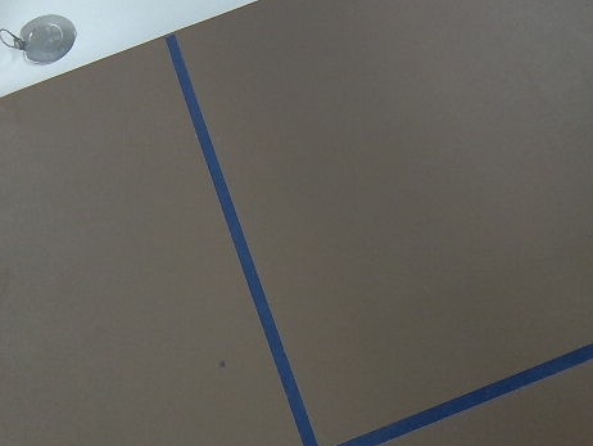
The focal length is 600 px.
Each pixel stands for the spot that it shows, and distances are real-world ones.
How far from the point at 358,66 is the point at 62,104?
10.93 inches

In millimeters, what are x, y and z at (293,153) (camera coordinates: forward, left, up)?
(519, 3, 60)

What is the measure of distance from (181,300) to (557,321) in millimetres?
296

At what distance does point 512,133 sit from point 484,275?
127 mm

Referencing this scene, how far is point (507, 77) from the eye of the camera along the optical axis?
516 millimetres

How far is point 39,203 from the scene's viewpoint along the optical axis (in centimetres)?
53.6

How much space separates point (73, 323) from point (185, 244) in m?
0.110

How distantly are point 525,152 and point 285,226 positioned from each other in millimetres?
209

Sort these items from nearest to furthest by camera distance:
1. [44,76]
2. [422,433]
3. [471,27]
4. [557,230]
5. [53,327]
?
1. [422,433]
2. [557,230]
3. [53,327]
4. [471,27]
5. [44,76]

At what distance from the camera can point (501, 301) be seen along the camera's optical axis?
454 mm

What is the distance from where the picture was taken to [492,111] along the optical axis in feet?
1.666

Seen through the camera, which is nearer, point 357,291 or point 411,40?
point 357,291

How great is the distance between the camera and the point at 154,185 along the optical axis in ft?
1.728

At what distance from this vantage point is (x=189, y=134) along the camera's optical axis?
53.9cm

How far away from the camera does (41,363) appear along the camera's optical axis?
0.487 m

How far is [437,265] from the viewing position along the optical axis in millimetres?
470

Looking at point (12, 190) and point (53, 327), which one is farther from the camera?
point (12, 190)

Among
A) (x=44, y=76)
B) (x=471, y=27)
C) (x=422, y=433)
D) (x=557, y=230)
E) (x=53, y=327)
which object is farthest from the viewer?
(x=44, y=76)

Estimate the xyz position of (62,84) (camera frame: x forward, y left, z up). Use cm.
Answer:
(57.5, 22.1, 13.1)

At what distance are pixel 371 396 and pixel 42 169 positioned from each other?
1.154ft

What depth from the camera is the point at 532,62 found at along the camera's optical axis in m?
0.518

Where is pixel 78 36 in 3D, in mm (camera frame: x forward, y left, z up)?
(706, 252, 216)

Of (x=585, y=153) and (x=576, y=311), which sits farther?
(x=585, y=153)
